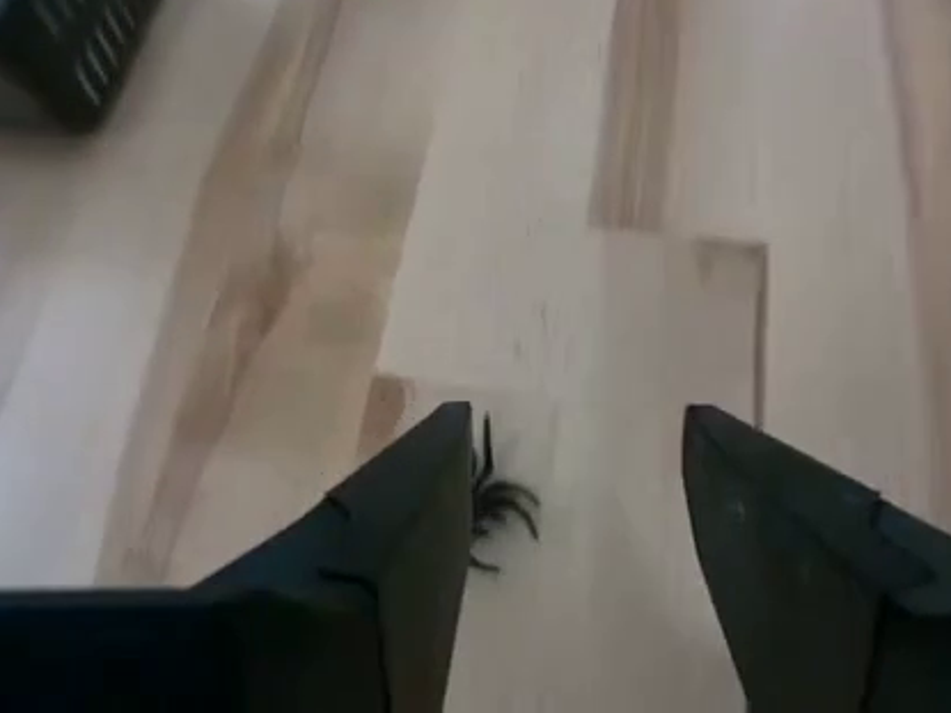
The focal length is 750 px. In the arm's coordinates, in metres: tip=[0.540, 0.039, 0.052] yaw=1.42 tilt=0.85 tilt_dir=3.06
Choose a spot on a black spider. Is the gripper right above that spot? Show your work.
Black spider: at (502, 498)
Where the gripper would land: (582, 514)
Gap right in the image ≈ -0.017 m
Gap up in the image ≈ 0.004 m
Image right, in the arm's axes = (cos(yaw), sin(yaw)) = (cos(1.42), sin(1.42)) = (0.150, 0.989)
Image up, in the arm's axes = (-sin(yaw), cos(yaw)) = (-0.989, 0.150)
Move = gap right × image right + gap up × image up = -0.017 × (0.150, 0.989) + 0.004 × (-0.989, 0.150) = (-0.007, -0.016) m
New position = tip + move = (0.540, 0.039) + (-0.007, -0.016) = (0.533, 0.023) m
Length of the move = √((-0.007)² + (-0.016)²) = 0.017 m
Lined up (within 0.02 m)? 0.017 < 0.02, so yes
